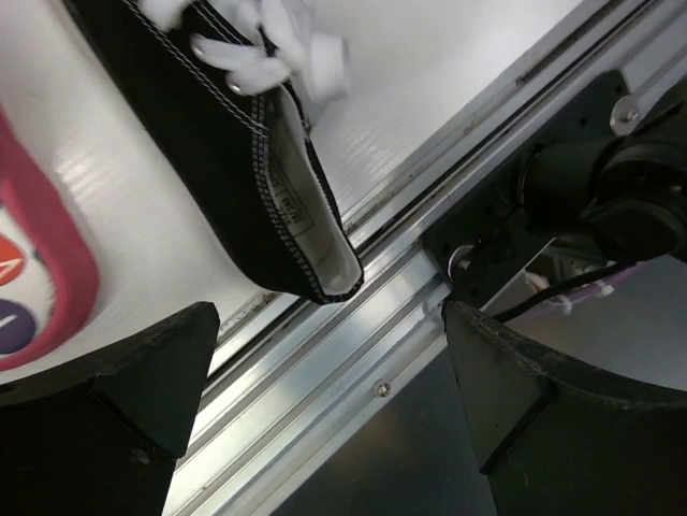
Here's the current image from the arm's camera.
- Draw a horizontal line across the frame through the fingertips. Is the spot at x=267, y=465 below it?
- Yes.
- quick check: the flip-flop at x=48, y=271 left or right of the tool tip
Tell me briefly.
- For the flip-flop at x=48, y=271, it's left.
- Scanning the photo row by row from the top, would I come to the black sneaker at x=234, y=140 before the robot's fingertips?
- Yes.
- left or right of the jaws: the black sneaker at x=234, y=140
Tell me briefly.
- Left, judging by the image.
